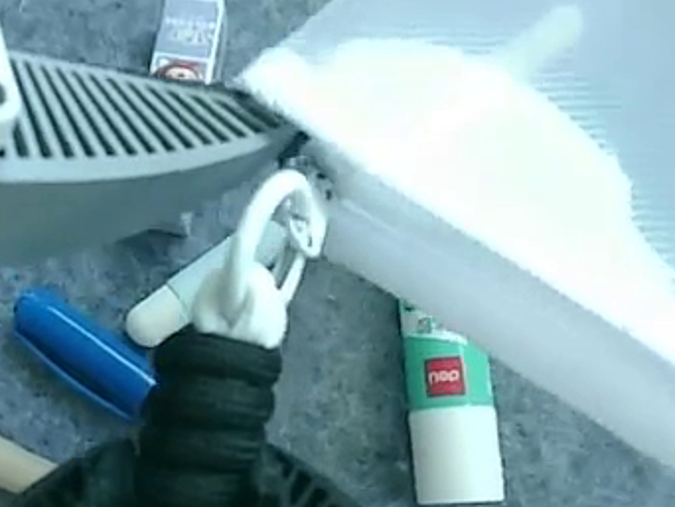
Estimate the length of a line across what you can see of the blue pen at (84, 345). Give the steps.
True size ≈ 1.6 cm
Endpoints: (63, 379), (98, 325)
Apparent size = √((98 − 63)² + (379 − 325)²) = 64 px
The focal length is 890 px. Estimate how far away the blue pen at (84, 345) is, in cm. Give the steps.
Distance from the camera = focal length × true size ÷ apparent size = 890 × 1.6 ÷ 64 = 22.2 cm
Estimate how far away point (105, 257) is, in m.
0.228
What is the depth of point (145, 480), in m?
0.119
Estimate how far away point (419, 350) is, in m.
0.205
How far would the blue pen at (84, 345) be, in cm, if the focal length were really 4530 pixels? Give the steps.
Distance from the camera = focal length × true size ÷ apparent size = 4530 × 1.6 ÷ 64 = 113.2 cm
